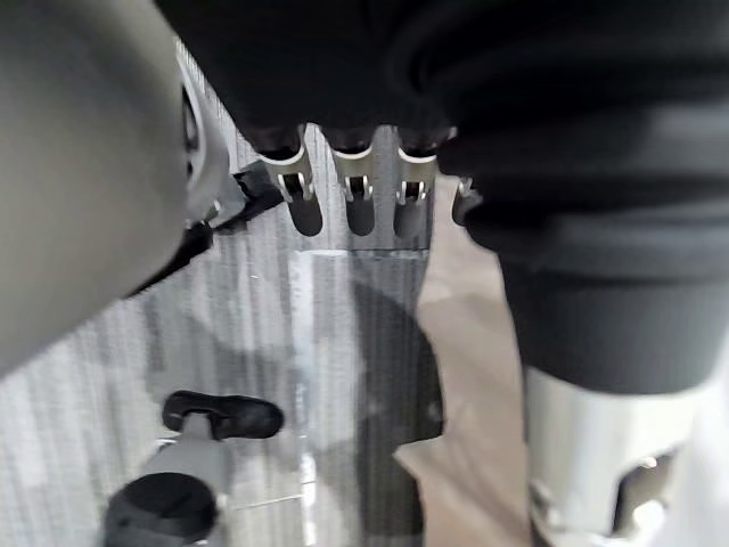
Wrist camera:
Operator: How far is pixel (19,356) from where the picture was taken? Round it. Reply in plain English.
Robot: Pixel (19,356) has a depth from the camera of 12 cm.
Operator: Find the depth of pixel (578,146). Round it. Reply in plain English.
Robot: Looking through the camera, pixel (578,146) is about 5 cm away.
Operator: What distance is pixel (507,58) from the camera at? Round it. Reply in plain English.
Robot: The z-distance from the camera to pixel (507,58) is 5 cm.
Operator: distance from camera to pixel (293,146)? Round it. Reply in plain English.
Robot: The range from the camera to pixel (293,146) is 12 cm.
Operator: the depth at pixel (271,283)? Round it. Reply in plain English.
Robot: Pixel (271,283) has a depth from the camera of 62 cm.
